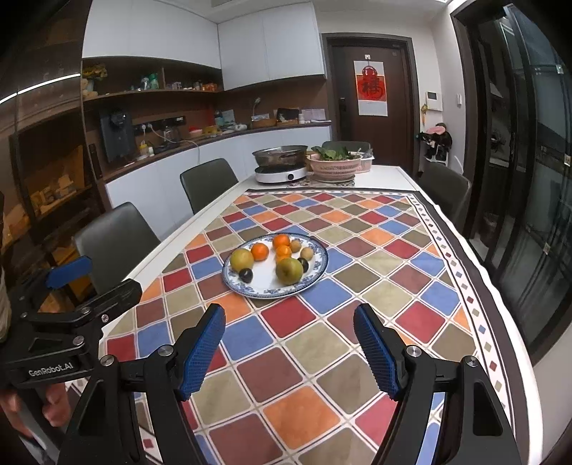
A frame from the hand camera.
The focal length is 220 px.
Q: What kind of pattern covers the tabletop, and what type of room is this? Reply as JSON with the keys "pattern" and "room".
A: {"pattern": "multicolored checkered diamonds", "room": "kitchen and dining area"}
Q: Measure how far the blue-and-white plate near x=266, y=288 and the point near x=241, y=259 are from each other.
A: About 7.6 cm.
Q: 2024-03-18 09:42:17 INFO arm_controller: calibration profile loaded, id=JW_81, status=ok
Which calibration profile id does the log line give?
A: JW_81
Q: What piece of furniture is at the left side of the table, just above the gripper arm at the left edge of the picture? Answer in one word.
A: Chair
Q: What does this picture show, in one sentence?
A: A robot's black arms with blue-lined grippers reach over a long table with a colorful checkered top, where a plate of fruit sits near a cooking pot and a basket of greens in a kitchen and dining area.
